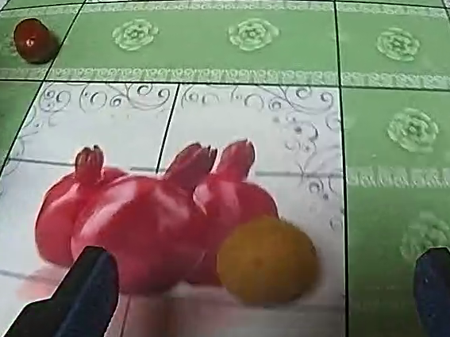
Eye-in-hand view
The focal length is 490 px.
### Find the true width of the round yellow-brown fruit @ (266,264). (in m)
about 0.029 metres

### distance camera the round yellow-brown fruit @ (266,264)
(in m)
about 0.130 metres

